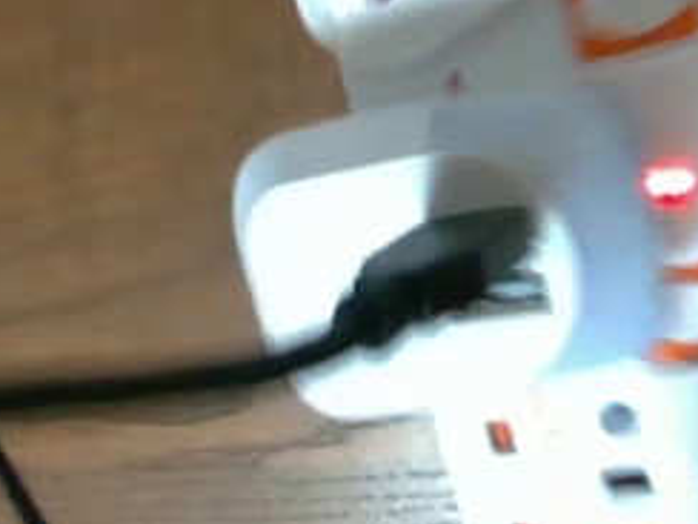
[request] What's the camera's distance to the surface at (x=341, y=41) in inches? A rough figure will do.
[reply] 6 inches
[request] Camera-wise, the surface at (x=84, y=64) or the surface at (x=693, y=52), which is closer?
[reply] the surface at (x=693, y=52)
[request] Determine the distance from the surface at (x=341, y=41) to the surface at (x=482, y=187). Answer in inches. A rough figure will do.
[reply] 2 inches
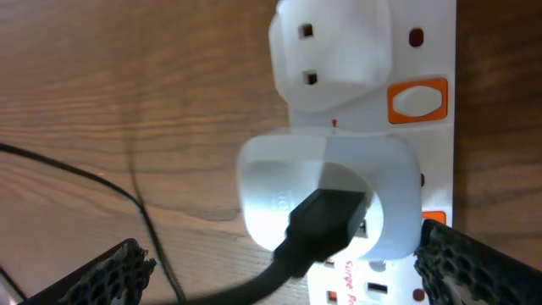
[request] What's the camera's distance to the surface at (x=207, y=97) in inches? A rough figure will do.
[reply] 7 inches
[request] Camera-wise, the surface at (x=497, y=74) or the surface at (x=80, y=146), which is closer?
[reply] the surface at (x=497, y=74)
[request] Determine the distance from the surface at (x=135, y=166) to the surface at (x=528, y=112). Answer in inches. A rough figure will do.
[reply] 10 inches
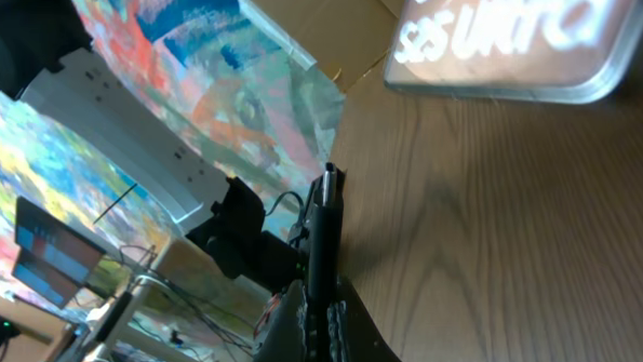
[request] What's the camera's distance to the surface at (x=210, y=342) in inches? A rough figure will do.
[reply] 90 inches
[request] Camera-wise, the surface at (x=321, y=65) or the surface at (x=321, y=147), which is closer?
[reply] the surface at (x=321, y=65)
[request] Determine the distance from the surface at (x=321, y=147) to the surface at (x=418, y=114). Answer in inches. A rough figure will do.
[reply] 21 inches
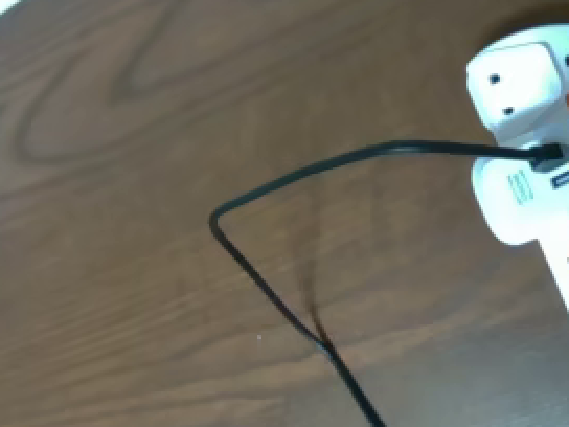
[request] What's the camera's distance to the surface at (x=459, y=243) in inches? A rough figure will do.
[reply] 15 inches
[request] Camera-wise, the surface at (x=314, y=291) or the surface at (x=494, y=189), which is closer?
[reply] the surface at (x=494, y=189)
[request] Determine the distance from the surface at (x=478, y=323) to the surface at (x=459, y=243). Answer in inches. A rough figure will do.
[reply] 2 inches
